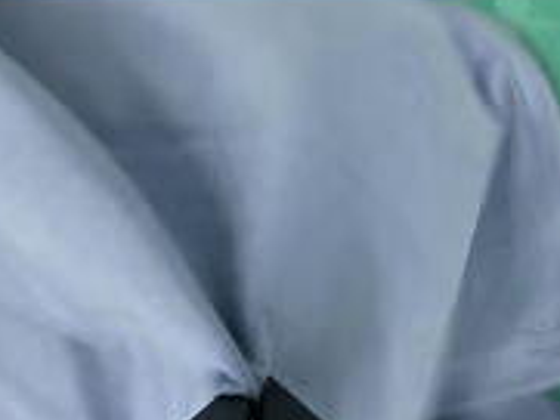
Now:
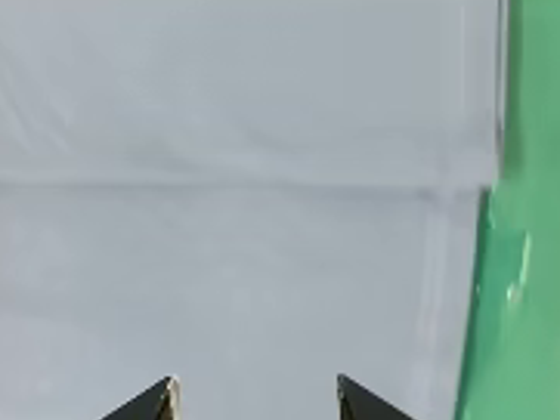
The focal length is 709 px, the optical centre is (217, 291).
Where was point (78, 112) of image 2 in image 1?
hidden
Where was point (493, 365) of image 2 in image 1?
out of view
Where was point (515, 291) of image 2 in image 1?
out of view
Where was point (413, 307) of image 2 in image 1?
out of view
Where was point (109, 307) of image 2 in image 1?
out of view
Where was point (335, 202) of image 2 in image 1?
out of view
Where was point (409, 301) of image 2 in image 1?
out of view
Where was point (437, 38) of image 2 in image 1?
out of view
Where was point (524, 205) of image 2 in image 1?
out of view
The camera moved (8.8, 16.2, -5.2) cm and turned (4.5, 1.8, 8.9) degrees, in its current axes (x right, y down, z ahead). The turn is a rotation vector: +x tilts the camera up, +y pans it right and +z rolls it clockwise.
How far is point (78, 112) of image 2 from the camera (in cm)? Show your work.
In image 1: hidden, so can't triangulate
Depth ≈ 35.5 cm
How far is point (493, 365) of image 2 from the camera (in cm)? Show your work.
In image 1: out of view, so can't triangulate
Depth ≈ 32.5 cm
